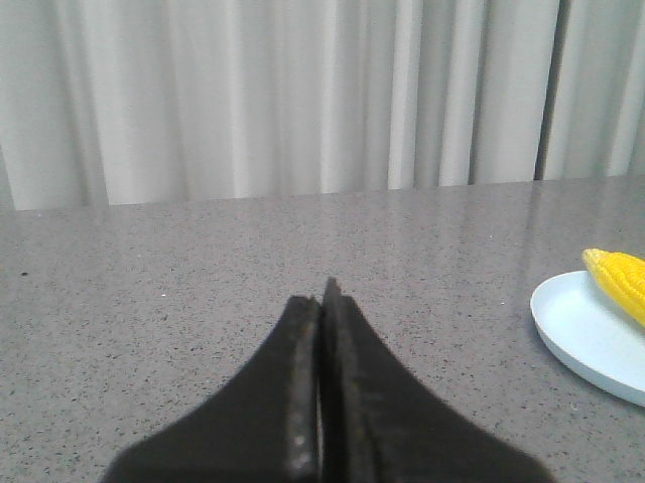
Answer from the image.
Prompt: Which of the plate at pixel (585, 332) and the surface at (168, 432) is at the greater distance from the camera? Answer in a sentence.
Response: I'd go with the plate at pixel (585, 332).

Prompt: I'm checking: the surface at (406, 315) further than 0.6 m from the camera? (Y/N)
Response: N.

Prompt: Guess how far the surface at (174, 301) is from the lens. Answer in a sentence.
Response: It's roughly 0.47 m from the lens.

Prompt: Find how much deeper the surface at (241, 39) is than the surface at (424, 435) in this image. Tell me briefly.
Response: 0.61 m.

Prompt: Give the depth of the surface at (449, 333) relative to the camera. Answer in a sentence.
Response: That's 0.42 m.

